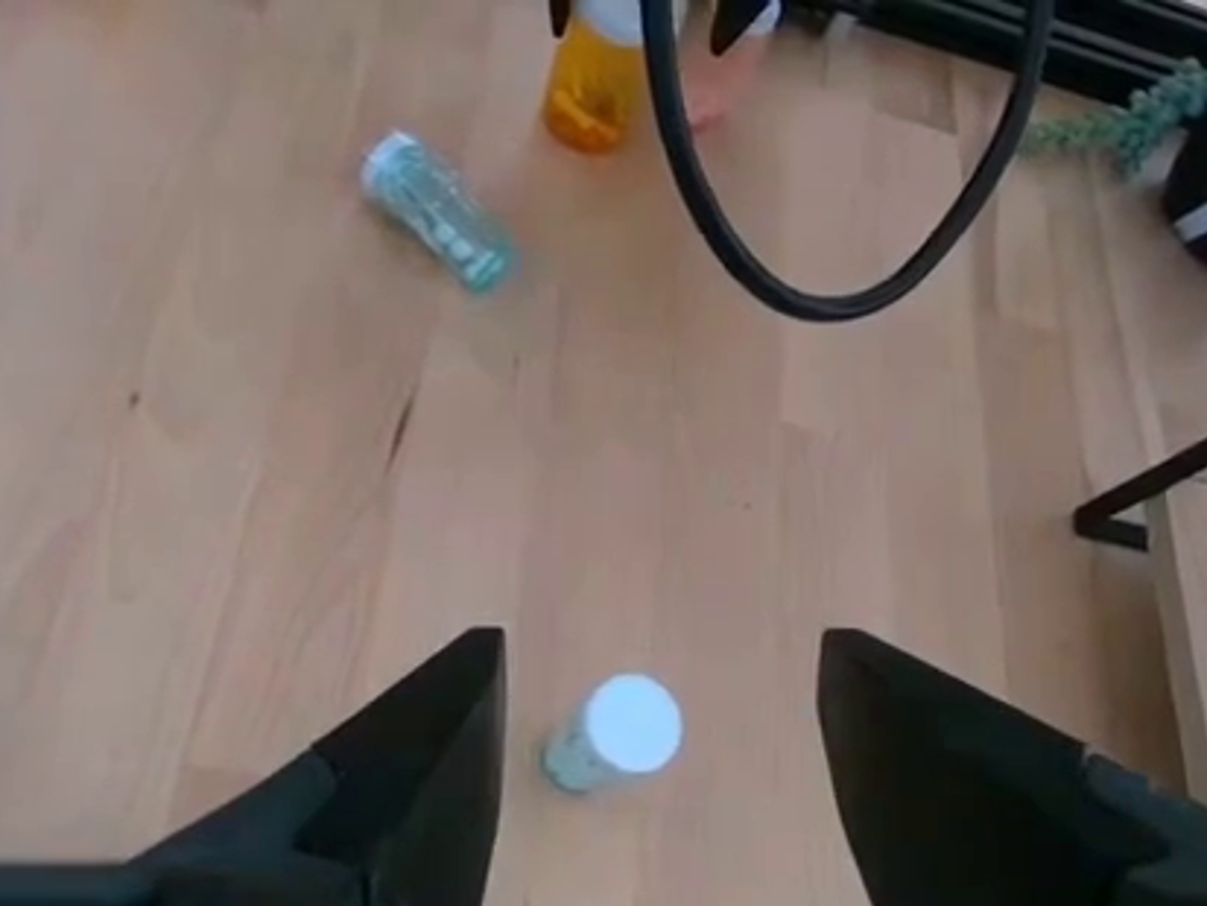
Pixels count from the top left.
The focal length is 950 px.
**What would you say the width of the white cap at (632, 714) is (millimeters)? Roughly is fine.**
About 26 millimeters.

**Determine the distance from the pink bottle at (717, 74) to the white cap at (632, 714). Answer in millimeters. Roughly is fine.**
About 294 millimeters.

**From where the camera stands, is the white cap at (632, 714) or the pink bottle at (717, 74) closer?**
The white cap.

